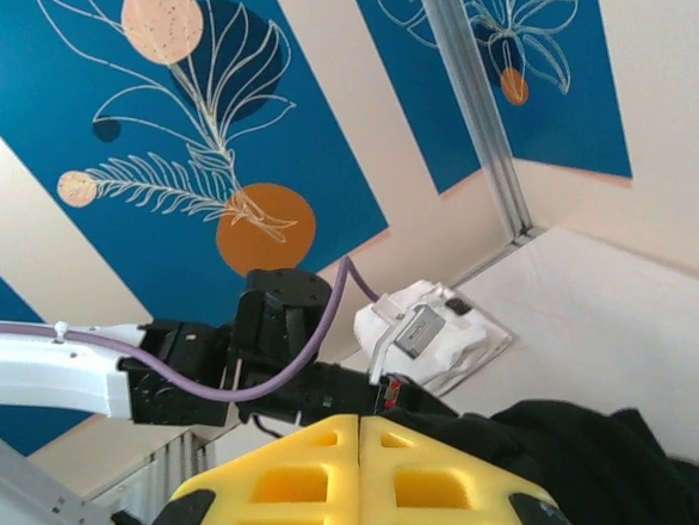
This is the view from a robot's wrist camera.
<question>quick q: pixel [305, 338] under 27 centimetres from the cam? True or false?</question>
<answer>false</answer>
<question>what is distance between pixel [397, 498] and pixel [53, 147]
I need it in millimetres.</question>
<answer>approx. 716 millimetres</answer>
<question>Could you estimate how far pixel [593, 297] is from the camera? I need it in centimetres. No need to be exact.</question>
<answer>approx. 64 centimetres</answer>
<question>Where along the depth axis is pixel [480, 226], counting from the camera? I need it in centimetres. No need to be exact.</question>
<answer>approx. 89 centimetres</answer>
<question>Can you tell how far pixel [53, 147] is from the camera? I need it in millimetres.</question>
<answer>approx. 629 millimetres</answer>
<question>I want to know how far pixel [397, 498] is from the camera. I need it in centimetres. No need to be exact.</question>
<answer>approx. 7 centimetres</answer>
